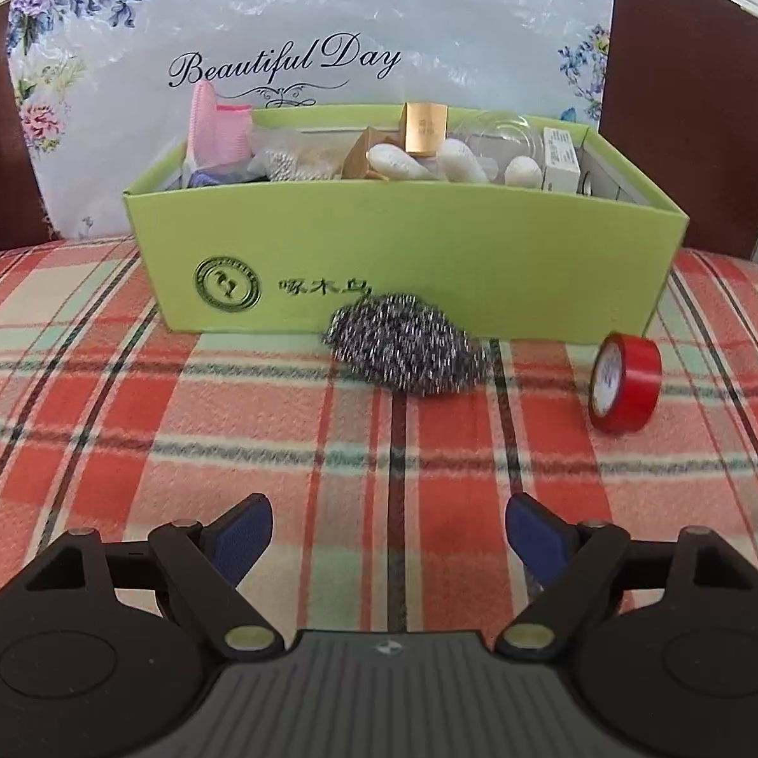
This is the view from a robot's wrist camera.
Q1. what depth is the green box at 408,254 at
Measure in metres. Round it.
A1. 0.22

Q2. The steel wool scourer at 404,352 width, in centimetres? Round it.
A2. 4

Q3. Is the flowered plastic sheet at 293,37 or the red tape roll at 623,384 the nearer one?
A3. red tape roll

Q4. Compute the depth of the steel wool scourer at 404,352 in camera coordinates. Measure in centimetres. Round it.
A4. 20

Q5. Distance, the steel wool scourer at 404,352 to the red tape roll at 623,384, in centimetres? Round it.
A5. 10

